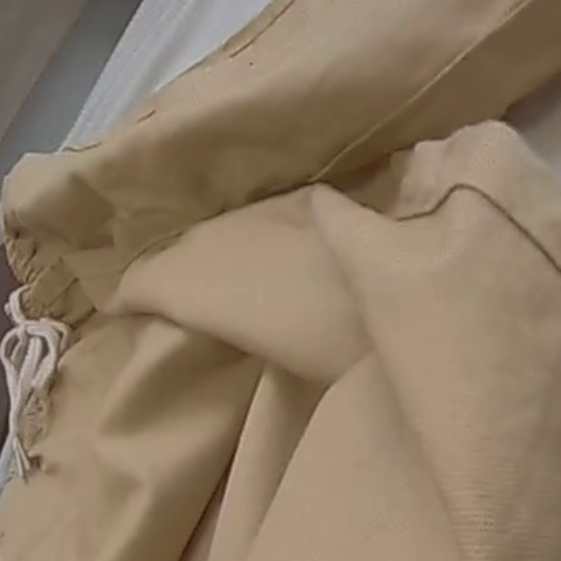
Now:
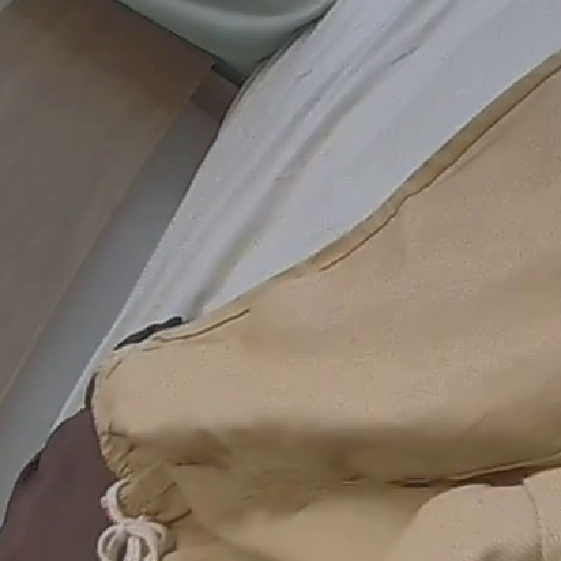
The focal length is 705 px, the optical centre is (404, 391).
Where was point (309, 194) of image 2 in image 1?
[228, 0]
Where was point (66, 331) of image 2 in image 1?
out of view
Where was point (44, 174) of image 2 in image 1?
out of view
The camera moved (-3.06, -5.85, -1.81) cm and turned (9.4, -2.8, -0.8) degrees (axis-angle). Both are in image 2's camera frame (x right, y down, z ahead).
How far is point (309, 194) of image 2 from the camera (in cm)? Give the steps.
In image 1: (228, 0)
Lens distortion: too large to triangulate
Estimated depth ~ 57.5 cm
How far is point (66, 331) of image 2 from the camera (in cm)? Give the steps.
In image 1: out of view, so can't triangulate
Estimated depth ~ 105.8 cm
